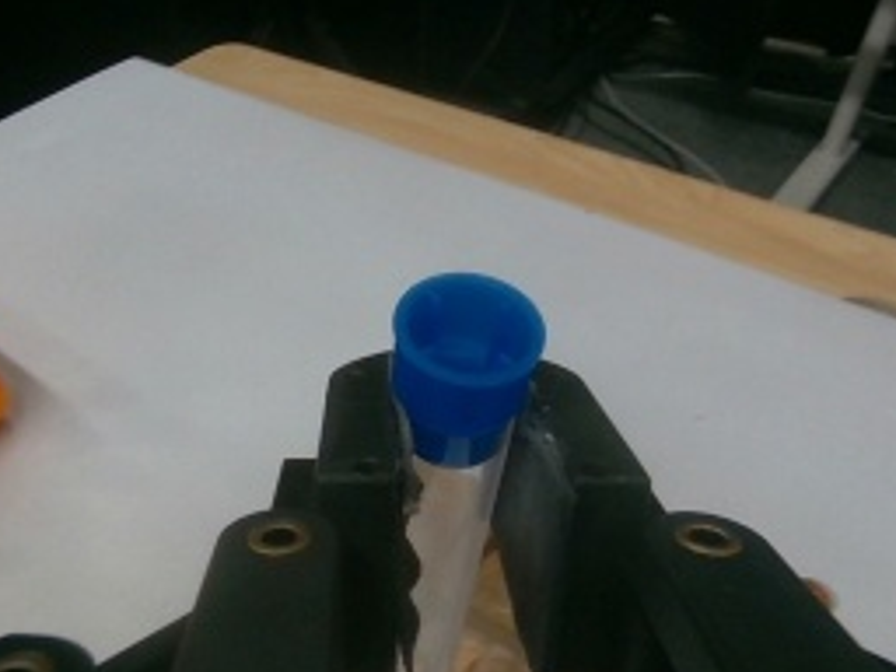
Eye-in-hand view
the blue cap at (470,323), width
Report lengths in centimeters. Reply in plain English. To fit around the blue cap at (470,323), the fingers should spread 1.3 cm.
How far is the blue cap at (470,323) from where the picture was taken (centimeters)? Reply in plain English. The depth of the blue cap at (470,323) is 7.3 cm.
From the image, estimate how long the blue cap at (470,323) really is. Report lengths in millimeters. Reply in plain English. The span of the blue cap at (470,323) along its longest direction is 19 mm.
